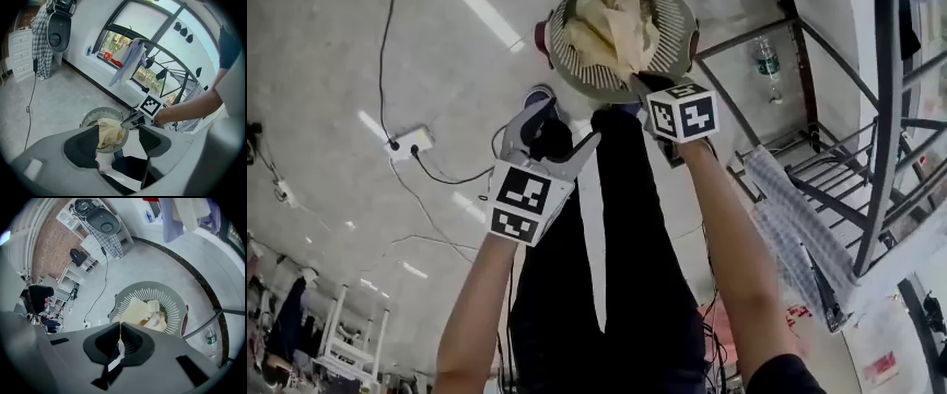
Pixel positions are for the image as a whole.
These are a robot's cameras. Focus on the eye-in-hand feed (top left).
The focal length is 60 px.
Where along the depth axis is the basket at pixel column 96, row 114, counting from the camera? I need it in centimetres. 46.7 centimetres
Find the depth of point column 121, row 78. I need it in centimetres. 43.3 centimetres
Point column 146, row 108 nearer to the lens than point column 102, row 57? yes
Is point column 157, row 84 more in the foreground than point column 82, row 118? no
